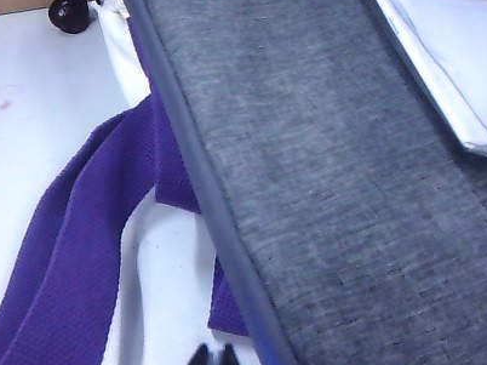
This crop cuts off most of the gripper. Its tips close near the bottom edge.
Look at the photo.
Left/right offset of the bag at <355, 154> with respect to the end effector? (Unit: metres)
0.037m to the right or so.
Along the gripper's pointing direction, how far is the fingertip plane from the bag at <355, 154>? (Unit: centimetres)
Still 9.2cm.
